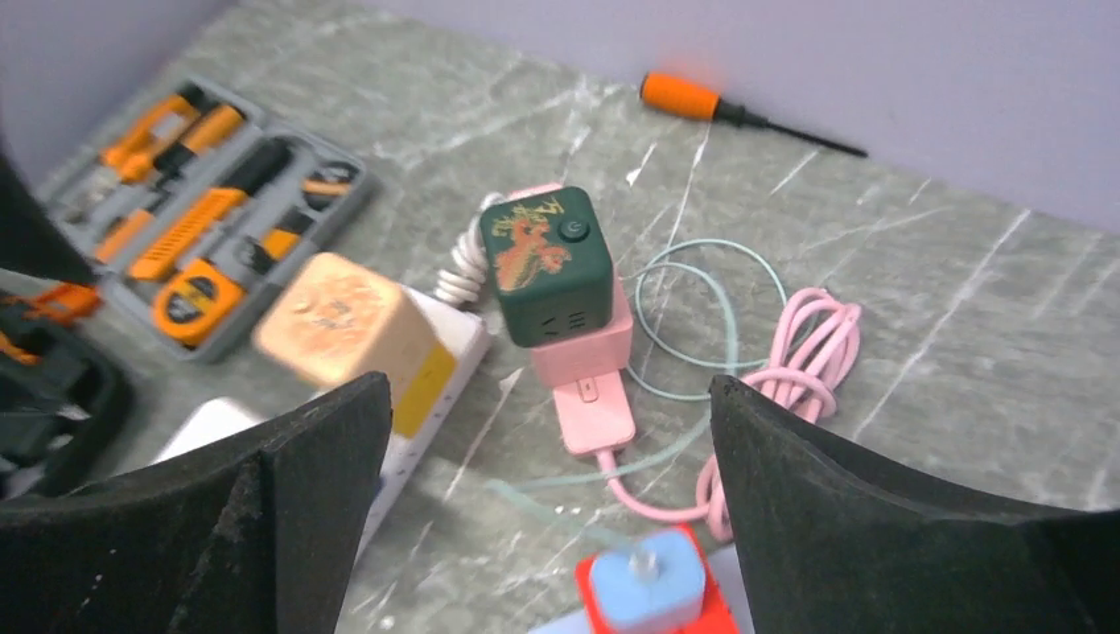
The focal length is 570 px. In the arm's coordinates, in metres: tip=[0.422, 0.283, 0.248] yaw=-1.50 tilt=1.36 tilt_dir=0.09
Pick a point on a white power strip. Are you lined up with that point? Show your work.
White power strip: at (223, 416)
Going straight down, the gripper lands at: (608, 519)
Gap right in the picture ≈ -0.157 m
Gap up in the picture ≈ 0.023 m
Picture right, in the arm's axes = (cos(yaw), sin(yaw)) = (cos(-1.50), sin(-1.50)) = (0.071, -0.997)
Picture up, in the arm's axes = (-sin(yaw), cos(yaw)) = (0.997, 0.071)
Move = gap right * picture right + gap up * picture up = -0.157 * (0.071, -0.997) + 0.023 * (0.997, 0.071) = (0.012, 0.158) m
Goal = tip + move = (0.422, 0.283) + (0.012, 0.158) = (0.434, 0.441) m
Distance to move = sqrt(0.012^2 + 0.158^2) = 0.158 m
Lined up (within 0.02 m)? 0.158 >= 0.02, so no
